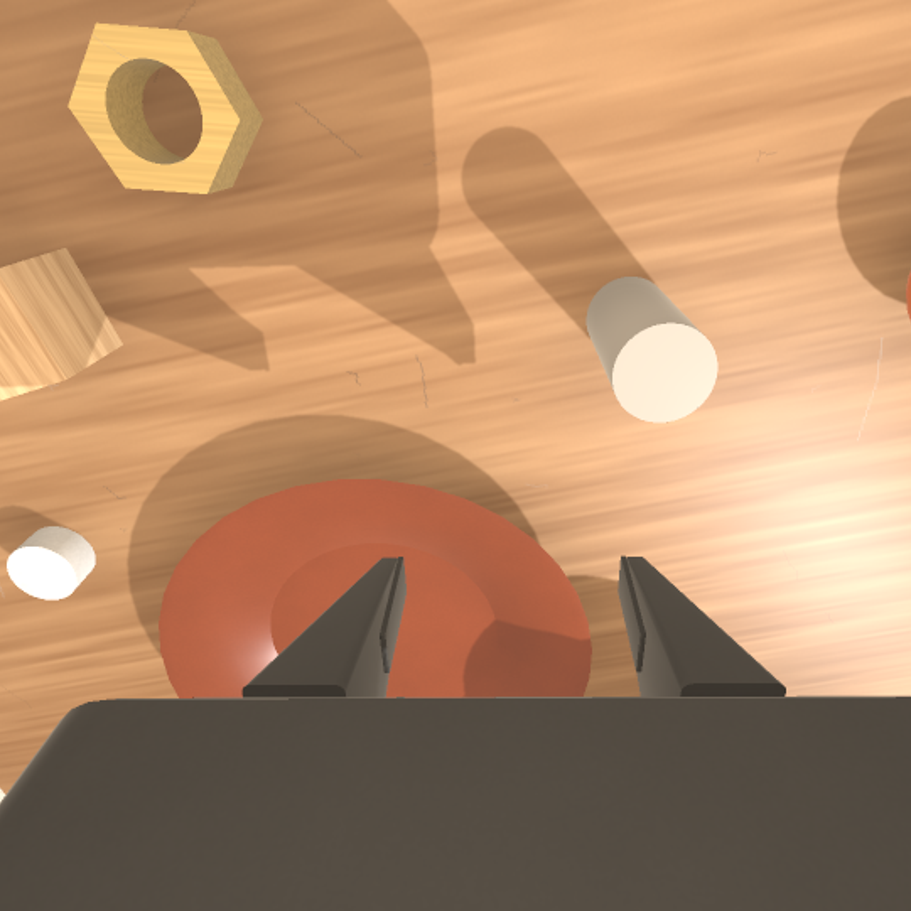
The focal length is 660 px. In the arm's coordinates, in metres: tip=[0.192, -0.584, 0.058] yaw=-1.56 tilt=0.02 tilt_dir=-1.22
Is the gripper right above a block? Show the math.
Block: pixel (12, 328)
Spot straight below the gripper: (507, 468)
Gap right in the image: about -0.116 m
Gap up in the image: about 0.055 m
Image right, in the arm's axes = (cos(yaw), sin(yaw)) = (cos(-1.56), sin(-1.56)) = (0.011, -1.000)
Image up, in the arm's axes = (-sin(yaw), cos(yaw)) = (1.000, 0.011)
Move = gap right * image right + gap up * image up = -0.116 * (0.011, -1.000) + 0.055 * (1.000, 0.011) = (0.054, 0.117) m
Target = tip + move = (0.192, -0.584) + (0.054, 0.117) = (0.246, -0.467) m
Distance to move = sqrt(0.054^2 + 0.117^2) = 0.129 m
Lined up (within 0.02 m)? 0.129 >= 0.02, so no
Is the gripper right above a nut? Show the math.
Nut: pixel (123, 118)
Spot straight below the gripper: (507, 468)
Gap right in the image: about -0.087 m
Gap up in the image: about 0.098 m
Image right, in the arm's axes = (cos(yaw), sin(yaw)) = (cos(-1.56), sin(-1.56)) = (0.011, -1.000)
Image up, in the arm's axes = (-sin(yaw), cos(yaw)) = (1.000, 0.011)
Move = gap right * image right + gap up * image up = -0.087 * (0.011, -1.000) + 0.098 * (1.000, 0.011) = (0.097, 0.088) m
Target = tip + move = (0.192, -0.584) + (0.097, 0.088) = (0.289, -0.496) m
Distance to move = sqrt(0.097^2 + 0.088^2) = 0.131 m
Lined up (within 0.02 m)? 0.131 >= 0.02, so no
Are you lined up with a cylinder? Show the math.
Cylinder: pixel (650, 351)
Spot straight below the gripper: (507, 468)
Gap right in the image: about 0.031 m
Gap up in the image: about 0.052 m
Image right, in the arm's axes = (cos(yaw), sin(yaw)) = (cos(-1.56), sin(-1.56)) = (0.011, -1.000)
Image up, in the arm's axes = (-sin(yaw), cos(yaw)) = (1.000, 0.011)
Move = gap right * image right + gap up * image up = 0.031 * (0.011, -1.000) + 0.052 * (1.000, 0.011) = (0.052, -0.030) m
Target = tip + move = (0.192, -0.584) + (0.052, -0.030) = (0.244, -0.614) m
Distance to move = sqrt(0.052^2 + (-0.030)^2) = 0.060 m
Lined up (within 0.02 m)? 0.060 >= 0.02, so no
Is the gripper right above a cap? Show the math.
Cap: pixel (51, 562)
Spot straight below the gripper: (507, 468)
Gap right in the image: about -0.142 m
Gap up in the image: about -0.023 m
Image right, in the arm's axes = (cos(yaw), sin(yaw)) = (cos(-1.56), sin(-1.56)) = (0.011, -1.000)
Image up, in the arm's axes = (-sin(yaw), cos(yaw)) = (1.000, 0.011)
Move = gap right * image right + gap up * image up = -0.142 * (0.011, -1.000) + (-0.023) * (1.000, 0.011) = (-0.025, 0.142) m
Target = tip + move = (0.192, -0.584) + (-0.025, 0.142) = (0.167, -0.442) m
Distance to move = sqrt((-0.025)^2 + 0.142^2) = 0.144 m
Lined up (within 0.02 m)? 0.144 >= 0.02, so no
